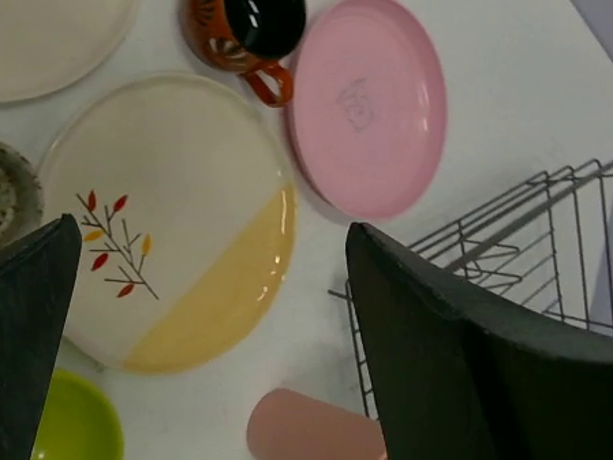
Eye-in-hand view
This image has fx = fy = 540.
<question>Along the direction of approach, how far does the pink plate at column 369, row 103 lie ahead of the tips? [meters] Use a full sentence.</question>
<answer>Moving straight along its axis, the tool tip reaches the level of the pink plate at column 369, row 103 after 0.280 m.</answer>
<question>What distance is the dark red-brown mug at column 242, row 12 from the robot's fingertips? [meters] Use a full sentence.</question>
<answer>The distance separating the dark red-brown mug at column 242, row 12 from the fingertips is 0.271 m.</answer>
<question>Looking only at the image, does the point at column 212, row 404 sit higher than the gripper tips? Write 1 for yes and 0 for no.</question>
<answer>0.</answer>
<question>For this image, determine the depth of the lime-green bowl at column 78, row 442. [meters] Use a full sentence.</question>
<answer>The range from the camera to the lime-green bowl at column 78, row 442 is 0.319 m.</answer>
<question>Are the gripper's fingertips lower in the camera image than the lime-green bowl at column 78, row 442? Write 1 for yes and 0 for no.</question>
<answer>0.</answer>
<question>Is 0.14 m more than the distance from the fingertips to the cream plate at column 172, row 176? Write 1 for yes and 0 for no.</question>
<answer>0</answer>
